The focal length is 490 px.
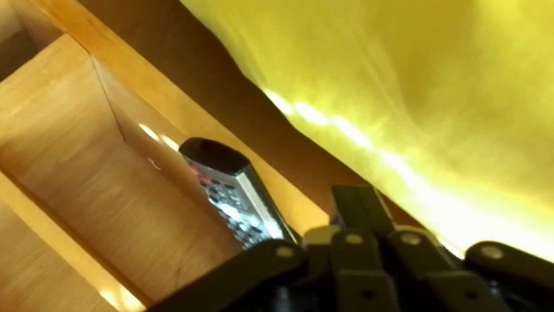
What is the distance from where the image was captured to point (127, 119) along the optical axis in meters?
0.32

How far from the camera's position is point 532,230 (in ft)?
0.54

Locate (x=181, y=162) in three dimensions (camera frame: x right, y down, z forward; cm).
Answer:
(-6.0, 0.4, 30.9)

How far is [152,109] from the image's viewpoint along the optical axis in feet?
0.86

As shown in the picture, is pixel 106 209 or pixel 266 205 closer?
pixel 266 205

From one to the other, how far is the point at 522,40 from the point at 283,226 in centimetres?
12.9

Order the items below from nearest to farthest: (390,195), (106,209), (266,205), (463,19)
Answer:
(463,19), (266,205), (390,195), (106,209)

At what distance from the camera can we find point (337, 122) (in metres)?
0.25

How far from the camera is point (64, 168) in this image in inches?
13.23

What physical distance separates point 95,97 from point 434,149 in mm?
215

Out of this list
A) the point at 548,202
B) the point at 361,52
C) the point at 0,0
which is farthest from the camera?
the point at 0,0

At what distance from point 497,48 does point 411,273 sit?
5.9 cm

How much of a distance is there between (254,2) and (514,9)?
0.13 m

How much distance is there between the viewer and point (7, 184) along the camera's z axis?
9.19 inches

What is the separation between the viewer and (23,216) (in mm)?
231

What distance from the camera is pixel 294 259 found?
0.12 m

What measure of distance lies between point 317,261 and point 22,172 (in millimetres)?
236

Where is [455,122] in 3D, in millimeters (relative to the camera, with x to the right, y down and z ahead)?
(52, -10, 146)

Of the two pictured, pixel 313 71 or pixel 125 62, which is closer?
pixel 313 71

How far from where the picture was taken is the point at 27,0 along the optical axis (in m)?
0.27

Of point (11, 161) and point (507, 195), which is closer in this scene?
point (507, 195)

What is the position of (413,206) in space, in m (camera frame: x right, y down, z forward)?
(0.063, 0.023, 0.231)

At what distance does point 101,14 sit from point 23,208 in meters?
0.25
